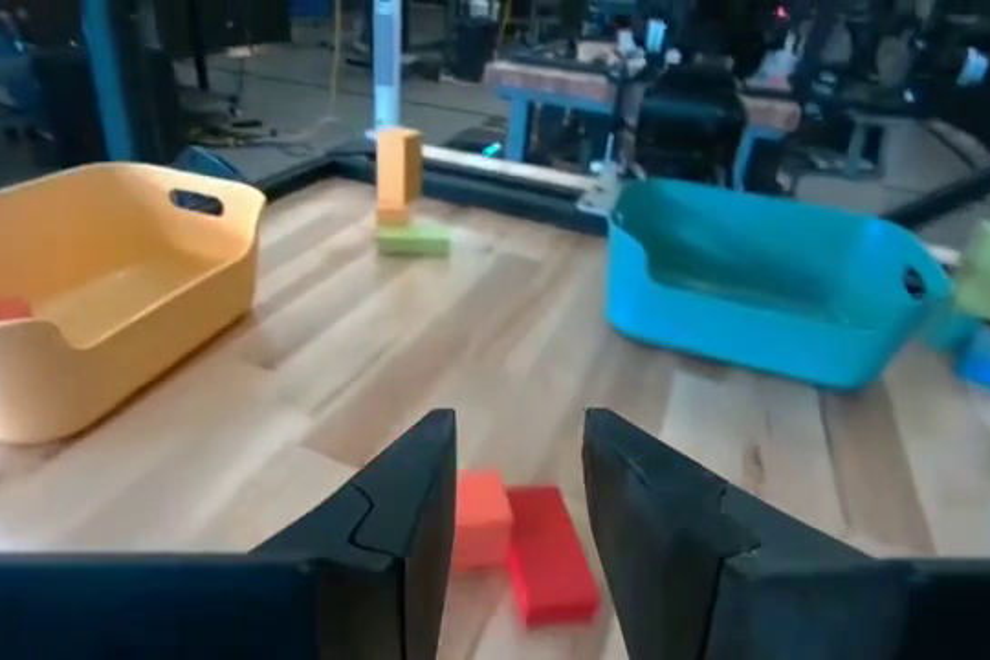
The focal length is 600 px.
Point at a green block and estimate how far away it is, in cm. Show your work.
Pixel: (417, 239)
Edge pixels: (376, 241), (450, 241)
Span in pixels = 450 - 376 = 74 px
Real span ~ 6.3 cm
Distance = focal length * real span / span in pixels = 600 * 6.3 / 74 = 51.1 cm
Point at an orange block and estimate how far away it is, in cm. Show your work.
Pixel: (481, 497)
Edge pixels: (479, 567), (486, 472)
Span in pixels = sqrt((486 - 479)**2 + (567 - 472)**2) = 95 px
Real span ~ 3.9 cm
Distance = focal length * real span / span in pixels = 600 * 3.9 / 95 = 24.6 cm
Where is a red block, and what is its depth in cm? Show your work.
Pixel: (550, 576)
Edge pixels: (527, 488), (564, 622)
Span in pixels = sqrt((564 - 527)**2 + (622 - 488)**2) = 139 px
Real span ~ 5.9 cm
Distance = focal length * real span / span in pixels = 600 * 5.9 / 139 = 25.5 cm
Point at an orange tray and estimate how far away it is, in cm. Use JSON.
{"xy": [61, 281], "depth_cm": 39.5}
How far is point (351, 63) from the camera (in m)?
4.751
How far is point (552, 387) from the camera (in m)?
0.367
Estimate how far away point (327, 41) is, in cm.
480.9
